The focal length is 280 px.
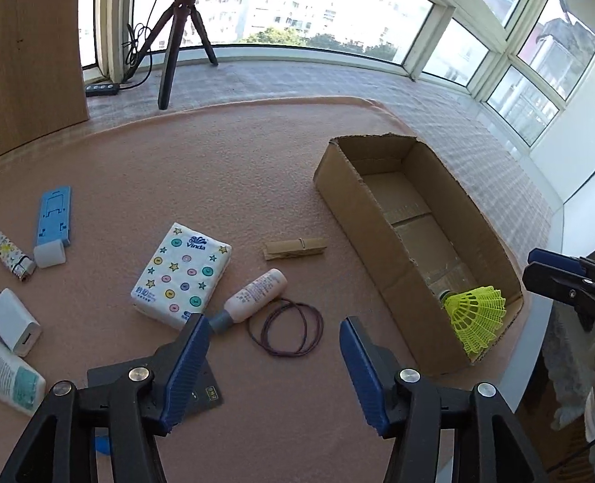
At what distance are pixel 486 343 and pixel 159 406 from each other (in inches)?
10.07

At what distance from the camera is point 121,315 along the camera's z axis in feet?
0.596

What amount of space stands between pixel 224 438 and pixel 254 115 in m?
0.388

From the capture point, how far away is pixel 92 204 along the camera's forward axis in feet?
0.729

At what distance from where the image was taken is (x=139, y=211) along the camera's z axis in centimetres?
23.6

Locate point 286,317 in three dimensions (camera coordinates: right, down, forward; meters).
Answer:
(-0.009, 0.063, 0.226)

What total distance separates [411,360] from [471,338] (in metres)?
0.063

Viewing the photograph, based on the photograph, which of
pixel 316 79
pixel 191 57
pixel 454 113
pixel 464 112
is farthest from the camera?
pixel 464 112

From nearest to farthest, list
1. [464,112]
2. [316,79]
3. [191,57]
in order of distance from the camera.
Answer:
[191,57], [316,79], [464,112]

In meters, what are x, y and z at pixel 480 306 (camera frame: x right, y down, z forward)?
(0.156, 0.054, 0.195)

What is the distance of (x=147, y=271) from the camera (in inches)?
7.18

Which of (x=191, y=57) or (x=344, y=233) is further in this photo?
(x=191, y=57)

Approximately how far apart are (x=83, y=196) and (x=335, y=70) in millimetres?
618

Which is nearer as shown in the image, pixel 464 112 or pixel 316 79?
pixel 316 79

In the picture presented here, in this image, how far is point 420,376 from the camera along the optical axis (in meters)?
0.075

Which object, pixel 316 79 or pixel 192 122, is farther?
pixel 316 79

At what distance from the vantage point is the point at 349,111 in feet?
1.514

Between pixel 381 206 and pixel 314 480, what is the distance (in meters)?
0.298

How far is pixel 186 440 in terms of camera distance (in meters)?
0.149

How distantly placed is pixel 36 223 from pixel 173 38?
0.981 feet

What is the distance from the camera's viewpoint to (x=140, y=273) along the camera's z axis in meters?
0.206

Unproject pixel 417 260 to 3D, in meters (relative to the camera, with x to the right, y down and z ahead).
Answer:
(0.140, 0.022, 0.303)

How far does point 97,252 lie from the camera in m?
0.201
